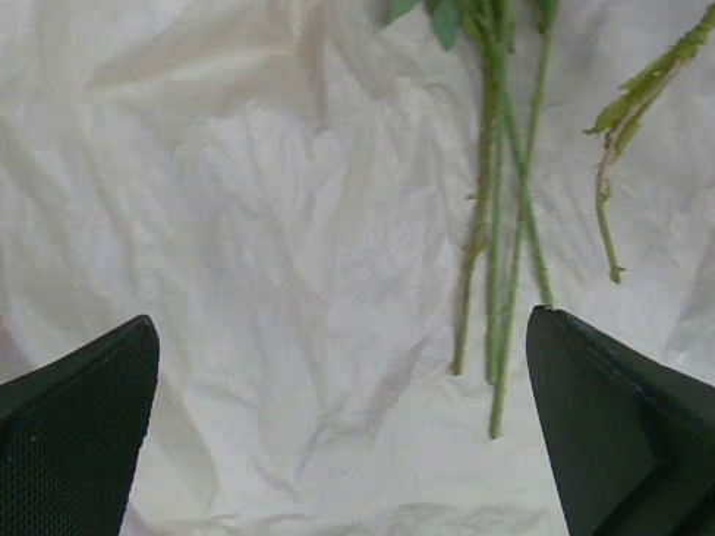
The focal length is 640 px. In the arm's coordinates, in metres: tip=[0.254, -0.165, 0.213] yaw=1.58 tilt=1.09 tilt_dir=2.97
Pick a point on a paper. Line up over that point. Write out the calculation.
Paper: at (126, 79)
Spot straight below the gripper: (236, 347)
Offset right in the image ≈ -0.060 m
Offset up in the image ≈ 0.125 m
Image right, in the arm's axes = (cos(yaw), sin(yaw)) = (cos(1.58), sin(1.58)) = (-0.009, 1.000)
Image up, in the arm's axes = (-sin(yaw), cos(yaw)) = (-1.000, -0.009)
Move = offset right * image right + offset up * image up = -0.060 * (-0.009, 1.000) + 0.125 * (-1.000, -0.009) = (-0.124, -0.061) m
New position = tip + move = (0.254, -0.165) + (-0.124, -0.061) = (0.130, -0.226) m
Length of the move = sqrt((-0.124)^2 + (-0.061)^2) = 0.138 m
Already lined up (within 0.02 m)? 0.138 >= 0.02, so no
